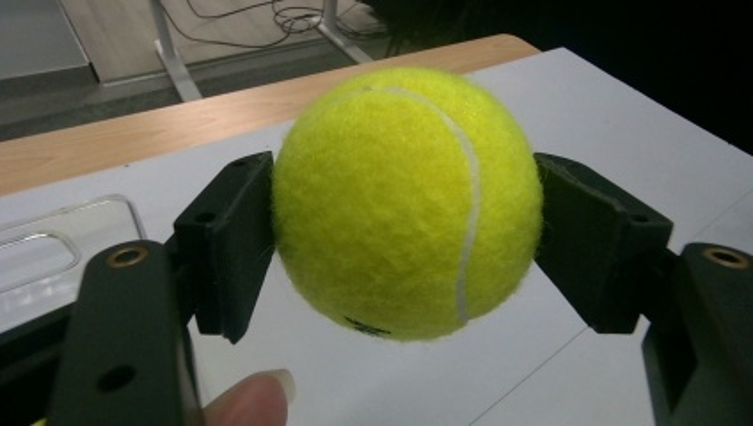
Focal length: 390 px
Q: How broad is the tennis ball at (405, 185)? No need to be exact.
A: 0.07m
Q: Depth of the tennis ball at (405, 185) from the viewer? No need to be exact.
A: 0.08m
